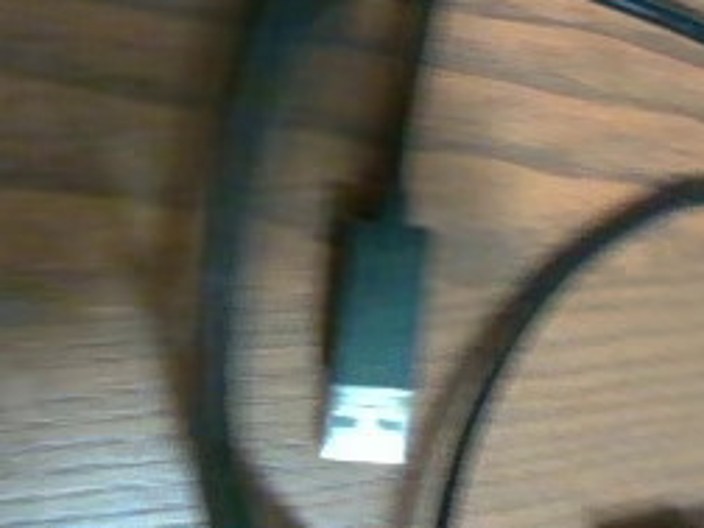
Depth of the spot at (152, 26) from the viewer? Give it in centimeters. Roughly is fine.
14 centimeters
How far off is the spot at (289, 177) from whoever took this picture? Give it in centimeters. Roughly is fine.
15 centimeters
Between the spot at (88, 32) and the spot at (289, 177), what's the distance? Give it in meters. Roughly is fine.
0.04 meters
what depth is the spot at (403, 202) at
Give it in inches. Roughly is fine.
6 inches
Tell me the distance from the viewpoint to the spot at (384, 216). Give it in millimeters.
153 millimeters
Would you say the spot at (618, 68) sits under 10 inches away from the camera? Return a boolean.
True
